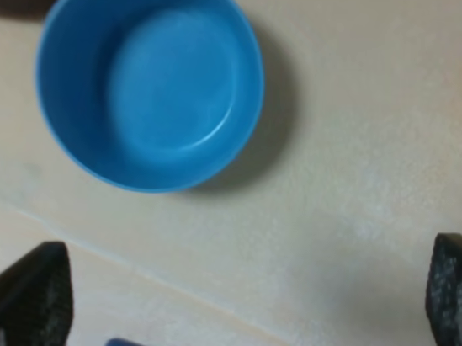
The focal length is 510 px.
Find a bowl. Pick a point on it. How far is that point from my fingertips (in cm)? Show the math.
Where the fingertips would meet: at (243, 272), depth ~ 12.0 cm
Bowl: at (150, 64), depth ~ 30.2 cm
Forward = object depth - fingertip depth = 30.2 - 12.0 = 18.2 cm
Right of the fingertips ~ -5.1 cm
Down from the fingertips ~ -7.7 cm
Total distance = sqrt(forward**2 + right**2 + down**2) = sqrt(18.2**2 + (-5.1)**2 + (-7.7)**2) = 20.4 cm
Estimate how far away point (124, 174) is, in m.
0.282
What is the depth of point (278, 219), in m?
0.320
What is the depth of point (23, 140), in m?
0.311
